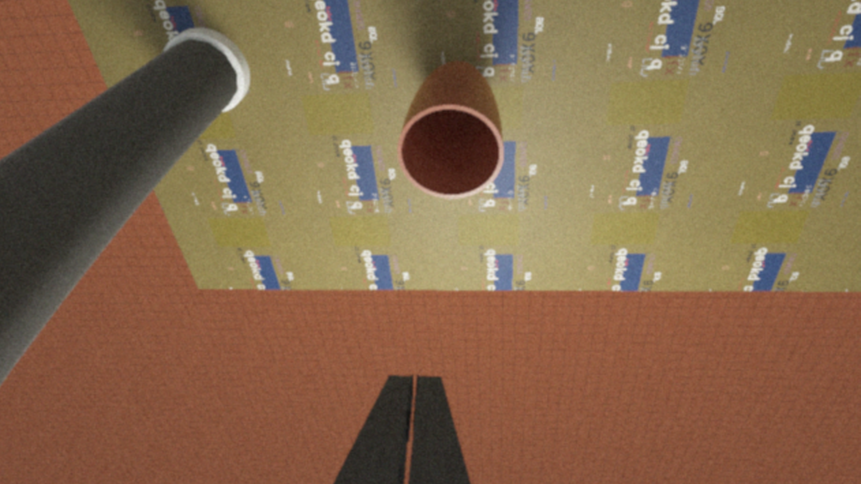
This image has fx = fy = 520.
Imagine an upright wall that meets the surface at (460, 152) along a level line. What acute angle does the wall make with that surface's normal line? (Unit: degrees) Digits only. 85
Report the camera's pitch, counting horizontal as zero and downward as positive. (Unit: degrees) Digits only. 51
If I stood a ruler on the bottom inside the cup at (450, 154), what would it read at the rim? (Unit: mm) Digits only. 144
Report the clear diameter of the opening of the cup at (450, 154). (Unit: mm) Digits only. 85
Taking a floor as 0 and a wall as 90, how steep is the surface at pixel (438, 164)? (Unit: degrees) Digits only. 88
